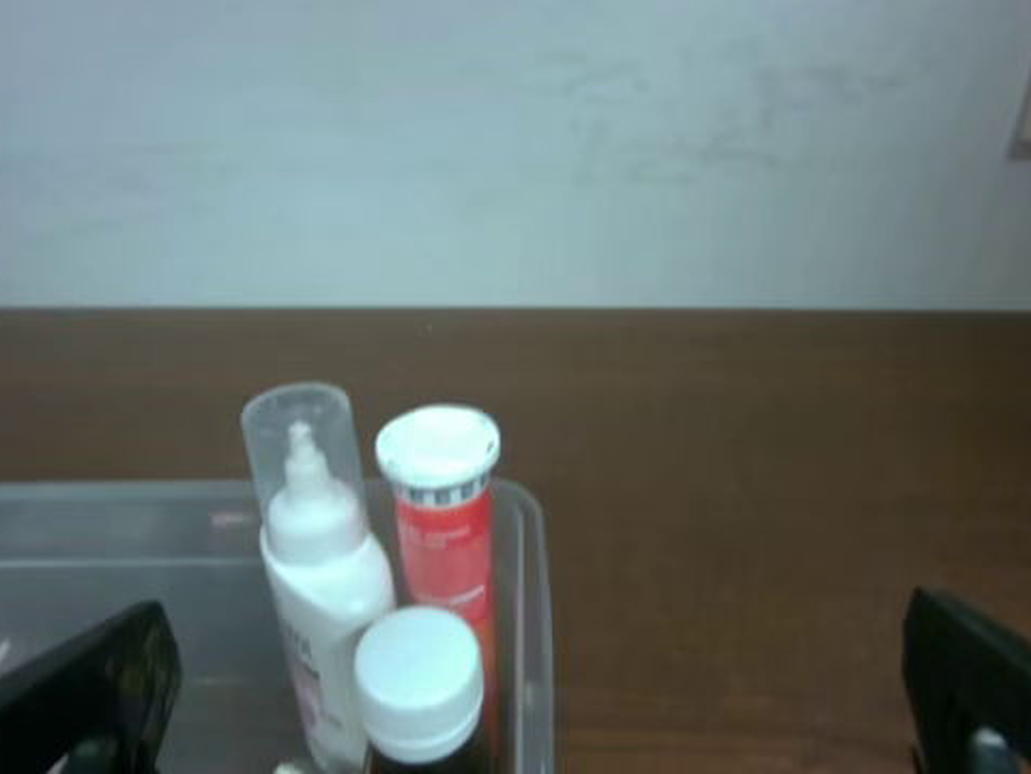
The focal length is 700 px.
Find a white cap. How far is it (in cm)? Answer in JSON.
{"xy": [419, 674], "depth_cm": 15.9}
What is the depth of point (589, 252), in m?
0.620
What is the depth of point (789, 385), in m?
0.504
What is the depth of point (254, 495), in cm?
24.4
